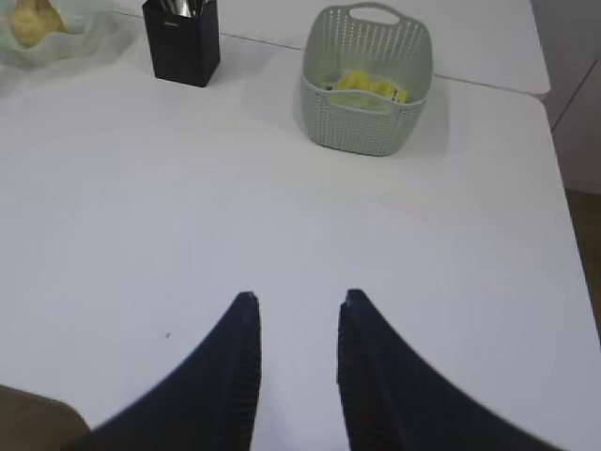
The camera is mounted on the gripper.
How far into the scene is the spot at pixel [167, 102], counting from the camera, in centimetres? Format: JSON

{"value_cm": 61.2}

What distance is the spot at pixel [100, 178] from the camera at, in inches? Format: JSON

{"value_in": 20.3}

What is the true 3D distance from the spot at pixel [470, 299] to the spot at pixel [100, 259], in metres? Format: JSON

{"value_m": 0.360}

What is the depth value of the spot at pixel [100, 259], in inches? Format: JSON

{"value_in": 17.6}

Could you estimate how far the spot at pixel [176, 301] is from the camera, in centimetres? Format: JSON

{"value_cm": 42.6}

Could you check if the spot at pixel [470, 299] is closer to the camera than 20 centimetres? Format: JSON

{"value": false}

